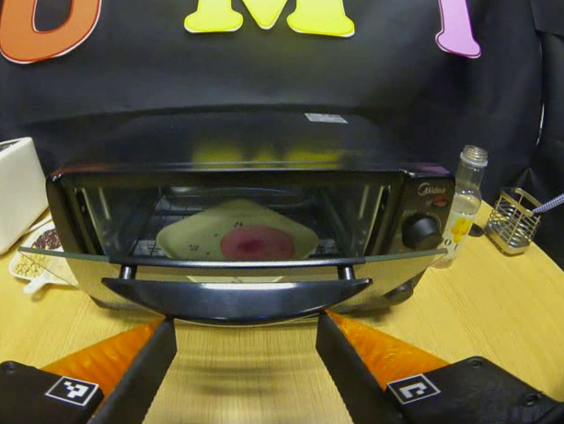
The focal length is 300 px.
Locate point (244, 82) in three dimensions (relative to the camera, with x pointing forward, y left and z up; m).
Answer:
(0.483, 0.064, 0.266)

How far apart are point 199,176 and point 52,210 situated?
130 millimetres

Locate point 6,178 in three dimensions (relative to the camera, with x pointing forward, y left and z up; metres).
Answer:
(0.301, 0.421, 0.053)

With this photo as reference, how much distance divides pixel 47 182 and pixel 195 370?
22.3cm

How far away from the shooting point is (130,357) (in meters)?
0.095

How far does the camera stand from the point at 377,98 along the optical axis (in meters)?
0.541

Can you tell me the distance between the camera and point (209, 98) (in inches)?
19.02

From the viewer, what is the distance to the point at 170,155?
0.203m

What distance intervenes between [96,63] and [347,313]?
1.986 ft

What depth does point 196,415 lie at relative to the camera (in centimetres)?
18.4

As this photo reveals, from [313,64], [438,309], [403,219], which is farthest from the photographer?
[313,64]

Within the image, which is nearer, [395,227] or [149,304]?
[149,304]

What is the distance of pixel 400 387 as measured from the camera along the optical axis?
0.073 meters

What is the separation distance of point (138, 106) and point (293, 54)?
1.010ft

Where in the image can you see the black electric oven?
(252, 229)

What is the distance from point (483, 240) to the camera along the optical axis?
1.375ft

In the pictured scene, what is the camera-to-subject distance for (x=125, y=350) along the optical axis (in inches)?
3.91

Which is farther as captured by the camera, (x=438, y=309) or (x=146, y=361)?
(x=438, y=309)
